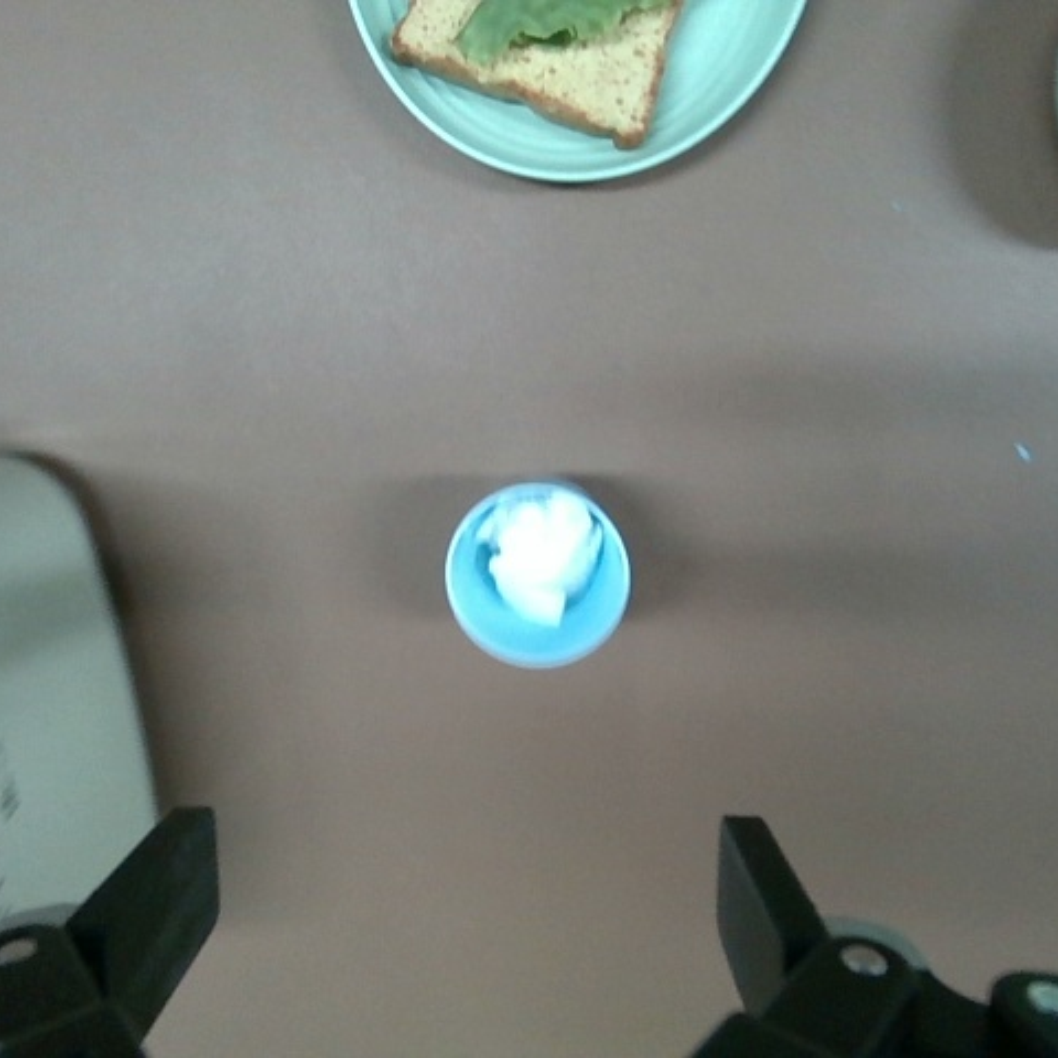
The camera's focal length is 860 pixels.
Question: Determine the physical width of the tissue at 543,538.
A) 3.6 cm B) 5.5 cm
Answer: B

Question: Am I right that the brighter blue cup at 519,640 is wider than 16 cm?
A) No B) Yes
Answer: A

